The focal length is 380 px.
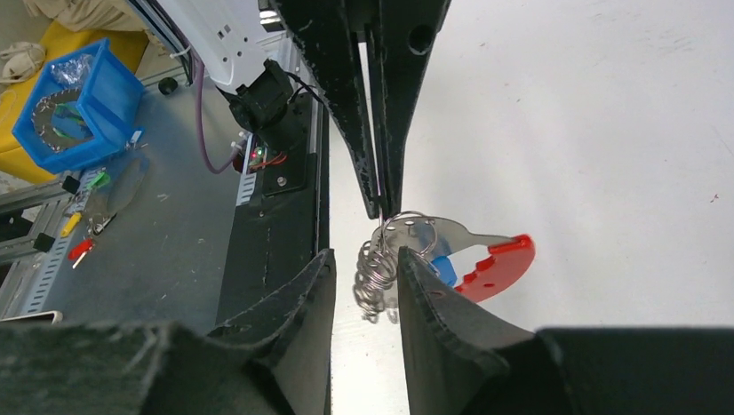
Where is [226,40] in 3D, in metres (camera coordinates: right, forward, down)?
(-0.167, 0.455, -0.198)

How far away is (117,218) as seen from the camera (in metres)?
0.65

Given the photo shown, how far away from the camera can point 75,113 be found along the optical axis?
0.72 metres

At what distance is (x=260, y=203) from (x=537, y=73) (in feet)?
1.41

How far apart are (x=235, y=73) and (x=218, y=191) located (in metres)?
0.20

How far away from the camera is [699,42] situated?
0.47m

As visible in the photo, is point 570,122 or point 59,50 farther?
point 59,50

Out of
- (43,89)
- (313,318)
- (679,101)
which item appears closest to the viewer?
(313,318)

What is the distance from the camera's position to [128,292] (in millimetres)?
555

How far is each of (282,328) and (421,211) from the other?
403 millimetres

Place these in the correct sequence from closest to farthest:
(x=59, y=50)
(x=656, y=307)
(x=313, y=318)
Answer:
(x=313, y=318), (x=656, y=307), (x=59, y=50)

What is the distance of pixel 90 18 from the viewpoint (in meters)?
2.34

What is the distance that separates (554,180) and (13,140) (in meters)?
2.39

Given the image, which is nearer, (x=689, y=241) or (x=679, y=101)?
(x=689, y=241)

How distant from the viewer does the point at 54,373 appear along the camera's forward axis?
31mm

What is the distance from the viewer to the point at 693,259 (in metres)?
0.35

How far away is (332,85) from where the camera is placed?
12.4cm

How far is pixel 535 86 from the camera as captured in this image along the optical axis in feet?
1.68

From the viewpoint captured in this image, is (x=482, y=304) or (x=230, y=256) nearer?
(x=482, y=304)

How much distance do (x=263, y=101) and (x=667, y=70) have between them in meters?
0.51

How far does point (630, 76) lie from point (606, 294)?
29.0cm

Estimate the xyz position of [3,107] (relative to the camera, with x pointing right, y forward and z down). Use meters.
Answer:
(-1.960, 2.067, -0.535)

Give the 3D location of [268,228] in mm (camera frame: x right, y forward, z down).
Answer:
(-135, 529, 30)
